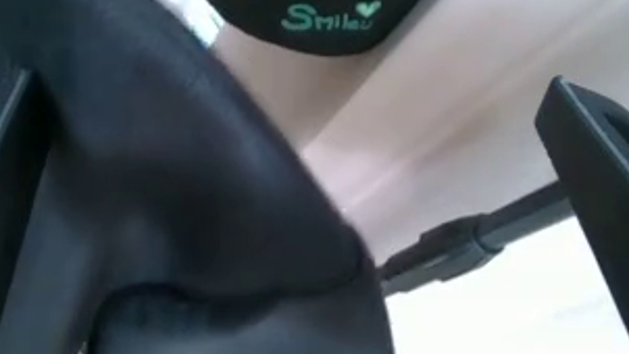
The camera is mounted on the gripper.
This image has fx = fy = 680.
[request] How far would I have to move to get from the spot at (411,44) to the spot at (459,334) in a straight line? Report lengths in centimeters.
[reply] about 41.3 cm
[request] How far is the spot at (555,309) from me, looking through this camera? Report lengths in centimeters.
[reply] about 74.1 cm
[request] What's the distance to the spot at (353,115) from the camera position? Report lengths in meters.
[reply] about 0.813 m
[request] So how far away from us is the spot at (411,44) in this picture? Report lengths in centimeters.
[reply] about 68.1 cm
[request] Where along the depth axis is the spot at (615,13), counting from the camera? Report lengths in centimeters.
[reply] about 50.5 cm
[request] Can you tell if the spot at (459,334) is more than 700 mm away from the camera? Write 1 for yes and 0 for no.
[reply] 1
